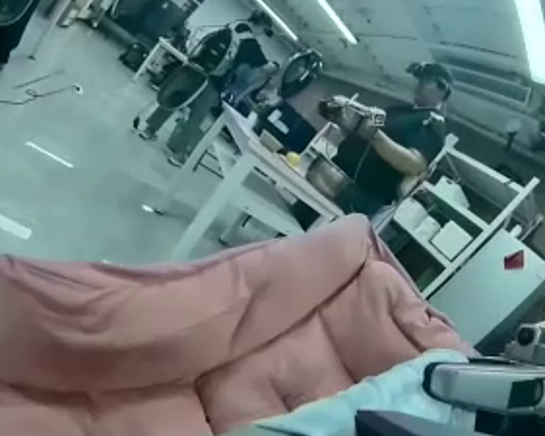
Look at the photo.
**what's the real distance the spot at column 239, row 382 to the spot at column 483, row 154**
~3.66m

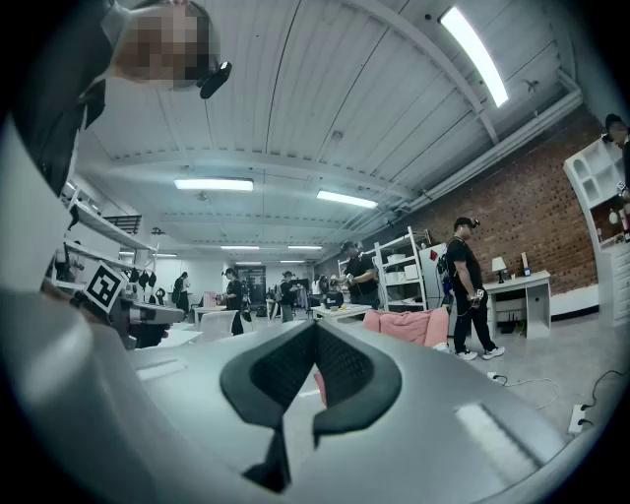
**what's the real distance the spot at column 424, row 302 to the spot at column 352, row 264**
~1.45m

